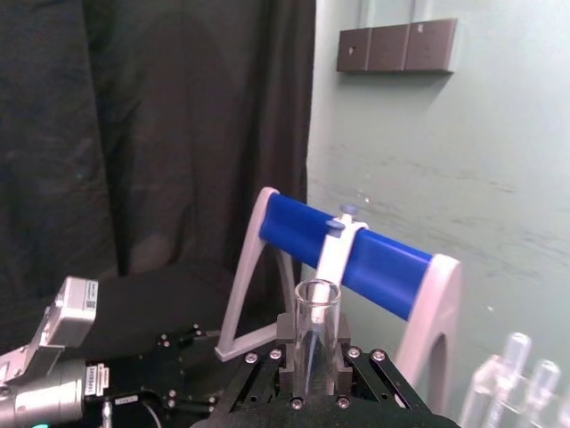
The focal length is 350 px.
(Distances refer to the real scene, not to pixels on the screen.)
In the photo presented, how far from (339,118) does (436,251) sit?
38.5 centimetres

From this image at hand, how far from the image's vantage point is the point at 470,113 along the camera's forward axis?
2.100ft

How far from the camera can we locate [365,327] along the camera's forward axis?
938 millimetres

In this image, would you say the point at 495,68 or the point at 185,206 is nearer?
the point at 495,68

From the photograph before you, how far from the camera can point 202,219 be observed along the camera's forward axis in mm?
837

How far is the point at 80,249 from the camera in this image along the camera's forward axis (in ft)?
2.269

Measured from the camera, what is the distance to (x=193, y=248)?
0.856 metres

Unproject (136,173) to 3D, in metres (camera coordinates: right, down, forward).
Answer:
(-0.303, -0.084, 0.717)

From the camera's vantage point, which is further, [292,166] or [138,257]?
[292,166]

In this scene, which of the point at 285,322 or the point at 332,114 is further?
the point at 332,114

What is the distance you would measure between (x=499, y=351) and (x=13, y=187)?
3.094 feet

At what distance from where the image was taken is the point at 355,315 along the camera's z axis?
0.953 meters

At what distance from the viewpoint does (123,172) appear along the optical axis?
2.291 ft

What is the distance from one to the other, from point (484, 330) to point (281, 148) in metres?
0.592

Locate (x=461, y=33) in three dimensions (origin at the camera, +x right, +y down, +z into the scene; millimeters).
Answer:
(318, -325, 623)

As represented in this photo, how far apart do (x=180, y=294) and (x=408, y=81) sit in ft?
2.104

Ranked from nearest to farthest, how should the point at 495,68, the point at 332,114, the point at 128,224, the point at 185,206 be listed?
the point at 495,68
the point at 128,224
the point at 185,206
the point at 332,114

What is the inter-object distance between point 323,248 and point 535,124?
453 millimetres

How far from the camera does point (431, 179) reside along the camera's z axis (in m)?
0.718

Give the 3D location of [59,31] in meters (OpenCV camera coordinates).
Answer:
(-0.359, -0.291, 0.554)

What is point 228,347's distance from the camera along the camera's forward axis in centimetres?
55.7

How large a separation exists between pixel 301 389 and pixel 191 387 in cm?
42.9

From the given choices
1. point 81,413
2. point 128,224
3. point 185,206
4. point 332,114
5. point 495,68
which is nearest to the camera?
point 81,413
